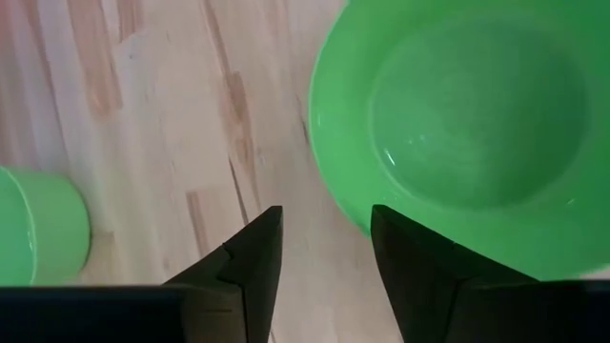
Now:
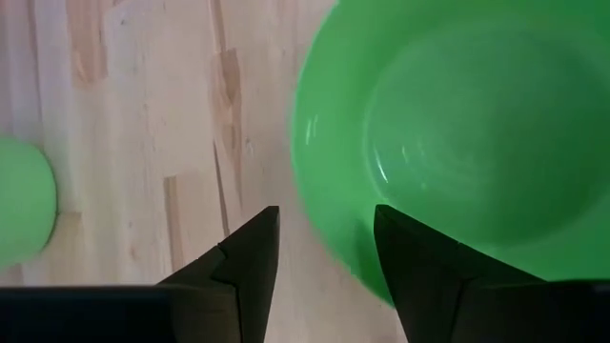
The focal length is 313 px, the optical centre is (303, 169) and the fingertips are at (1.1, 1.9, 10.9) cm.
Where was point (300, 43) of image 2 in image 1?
[296, 61]
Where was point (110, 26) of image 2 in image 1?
[119, 60]
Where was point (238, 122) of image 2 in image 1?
[249, 136]
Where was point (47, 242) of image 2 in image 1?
[84, 264]
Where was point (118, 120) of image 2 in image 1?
[138, 145]
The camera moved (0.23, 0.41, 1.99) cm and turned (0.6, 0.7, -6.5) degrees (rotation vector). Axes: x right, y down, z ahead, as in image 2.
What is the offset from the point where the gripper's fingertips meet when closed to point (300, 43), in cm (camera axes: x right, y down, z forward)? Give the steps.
Match in image 1: (296, 61)
Lens distortion: small
Without the rotation = (296, 61) rotated by (-0.6, -0.7, 6.5) degrees = (304, 64)
Shift in y = 64 - 43 = 21 px
Pixels from centre = 64 - 169 = -105 px
Depth = (focal length * move down - pixels from centre * move ahead) / shift = (313 * 0.41 - (-105) * 1.99) / 21 = (128.33 - (-208.95)) / 21 = 337.28 / 21 = 16.1 cm
Right of the camera = (x - centre x) * depth / focal length = (300 - 303) * 16.1 / 313 = -0.2 cm
Down from the camera = (y - centre y) * depth / focal length = (43 - 169) * 16.1 / 313 = -6.5 cm
From the fingertips = (right, down, depth) - fingertips = (-0.2, -6.5, 16.1) - (1.1, 1.9, 10.9) = (-1.3, -8.4, 5.2) cm
Would closing now pinch that exact spot? no
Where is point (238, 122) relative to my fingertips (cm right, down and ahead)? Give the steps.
Match in image 1: (249, 136)
Lens distortion: small
Without the rotation = (249, 136) rotated by (-0.6, -0.7, 6.5) degrees = (249, 133)
Shift in x = 249 - 238 = 11 px
Pixels from centre = 249 - 303 = -54 px
Depth = (focal length * move right - pixels from centre * move ahead) / shift = (313 * 0.23 - (-54) * 1.99) / 11 = (71.99 - (-107.46)) / 11 = 179.45 / 11 = 16.3 cm
Right of the camera = (x - centre x) * depth / focal length = (238 - 303) * 16.3 / 313 = -3.4 cm
Down from the camera = (y - centre y) * depth / focal length = (122 - 169) * 16.3 / 313 = -2.4 cm
From the fingertips = (right, down, depth) - fingertips = (-3.4, -2.4, 16.3) - (1.1, 1.9, 10.9) = (-4.5, -4.3, 5.4) cm
Would closing now pinch that exact spot? no
